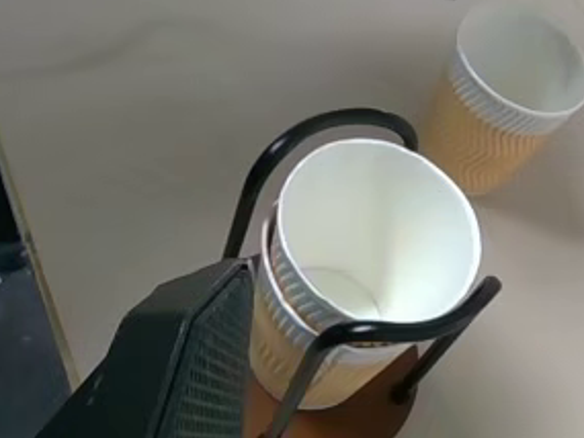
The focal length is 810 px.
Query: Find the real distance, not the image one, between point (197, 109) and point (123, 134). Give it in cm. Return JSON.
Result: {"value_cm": 4.2}
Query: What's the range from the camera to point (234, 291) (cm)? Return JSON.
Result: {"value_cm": 9.4}
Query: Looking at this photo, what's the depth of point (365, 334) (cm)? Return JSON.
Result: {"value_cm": 25.6}
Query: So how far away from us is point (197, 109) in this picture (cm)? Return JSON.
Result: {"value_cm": 43.4}
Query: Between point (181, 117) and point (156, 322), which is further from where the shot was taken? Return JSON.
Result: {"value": "point (181, 117)"}
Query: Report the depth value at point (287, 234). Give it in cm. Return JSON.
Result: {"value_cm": 29.7}
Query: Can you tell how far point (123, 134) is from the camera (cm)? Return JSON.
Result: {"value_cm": 41.7}
